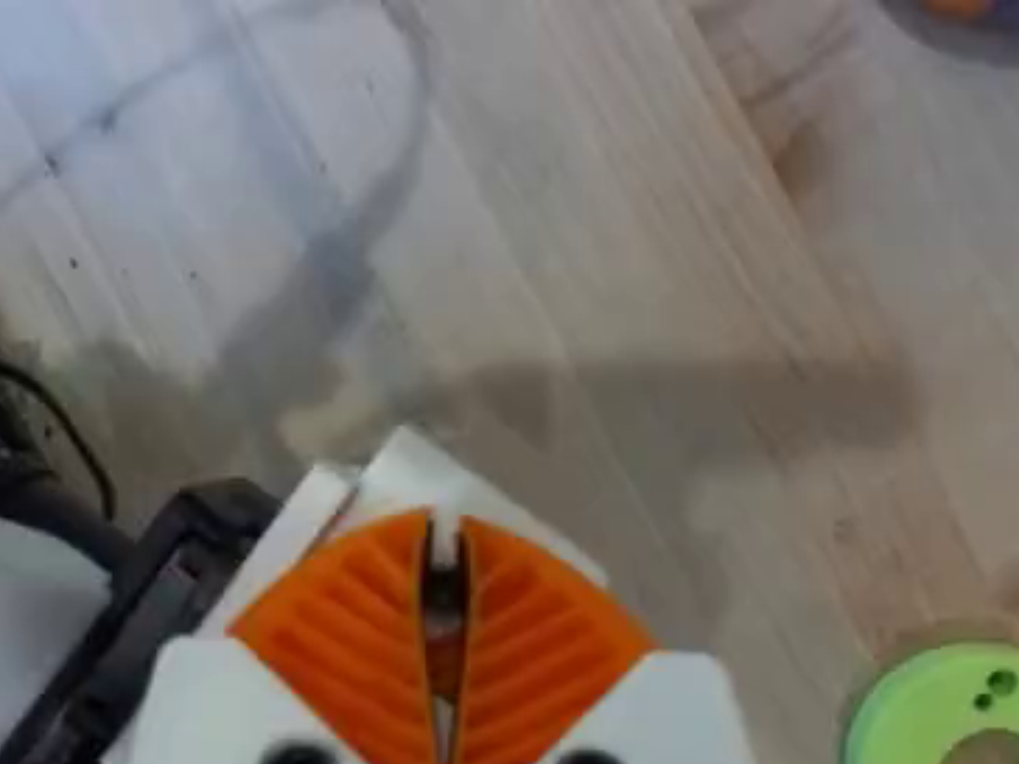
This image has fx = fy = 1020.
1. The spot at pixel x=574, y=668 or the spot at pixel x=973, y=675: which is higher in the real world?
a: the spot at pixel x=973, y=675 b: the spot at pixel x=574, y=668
b
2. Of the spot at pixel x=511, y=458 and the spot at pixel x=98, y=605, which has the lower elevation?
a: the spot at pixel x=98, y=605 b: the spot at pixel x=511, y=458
b
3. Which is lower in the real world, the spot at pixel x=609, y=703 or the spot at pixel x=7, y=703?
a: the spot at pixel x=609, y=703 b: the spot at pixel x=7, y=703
b
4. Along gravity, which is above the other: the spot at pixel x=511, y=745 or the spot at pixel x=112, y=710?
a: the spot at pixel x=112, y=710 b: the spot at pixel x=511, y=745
b
